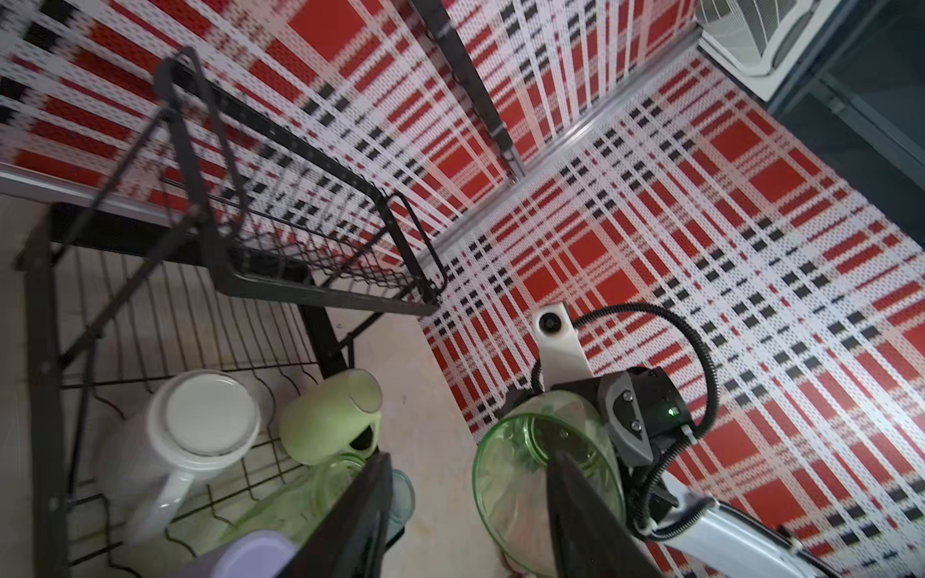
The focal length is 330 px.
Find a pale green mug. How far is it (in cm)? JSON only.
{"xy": [335, 410], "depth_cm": 37.5}
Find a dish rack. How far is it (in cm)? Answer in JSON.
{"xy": [229, 285], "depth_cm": 19.7}
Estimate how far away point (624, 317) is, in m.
0.760
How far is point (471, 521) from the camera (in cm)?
62.5
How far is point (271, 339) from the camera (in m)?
0.467
